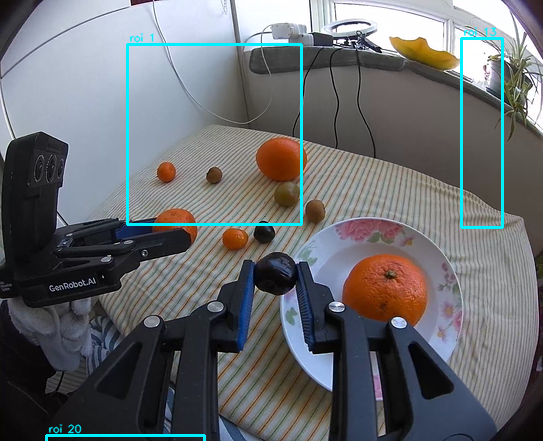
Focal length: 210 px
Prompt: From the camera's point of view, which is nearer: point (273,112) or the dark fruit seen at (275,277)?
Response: I'd say the dark fruit seen at (275,277).

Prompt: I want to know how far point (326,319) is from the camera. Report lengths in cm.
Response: I'd say 7.6 cm.

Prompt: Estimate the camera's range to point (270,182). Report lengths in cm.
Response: Maybe 32.5 cm.

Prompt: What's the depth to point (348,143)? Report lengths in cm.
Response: 50.7 cm, roughly.

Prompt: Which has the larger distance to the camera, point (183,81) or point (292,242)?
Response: Point (183,81) sits farther back.

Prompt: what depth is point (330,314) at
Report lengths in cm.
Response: I'd estimate 7.6 cm.

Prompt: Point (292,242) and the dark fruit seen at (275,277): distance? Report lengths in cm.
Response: Looks like 13.2 cm.

